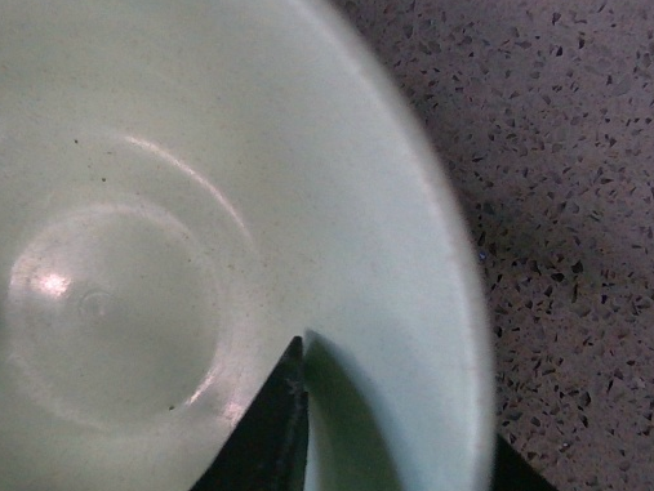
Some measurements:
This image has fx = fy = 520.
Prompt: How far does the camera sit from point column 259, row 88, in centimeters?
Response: 7.9 cm.

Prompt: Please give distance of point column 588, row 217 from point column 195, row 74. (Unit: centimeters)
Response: 9.8 cm.

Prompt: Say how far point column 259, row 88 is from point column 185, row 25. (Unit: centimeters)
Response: 1.5 cm.

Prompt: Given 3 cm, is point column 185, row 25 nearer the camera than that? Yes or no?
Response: No.

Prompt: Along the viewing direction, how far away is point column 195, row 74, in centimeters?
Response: 8.8 cm.

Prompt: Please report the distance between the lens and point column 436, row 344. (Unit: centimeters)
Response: 7.0 cm.

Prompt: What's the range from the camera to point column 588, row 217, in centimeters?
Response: 12.7 cm.

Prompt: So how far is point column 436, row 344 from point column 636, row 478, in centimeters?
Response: 9.1 cm.

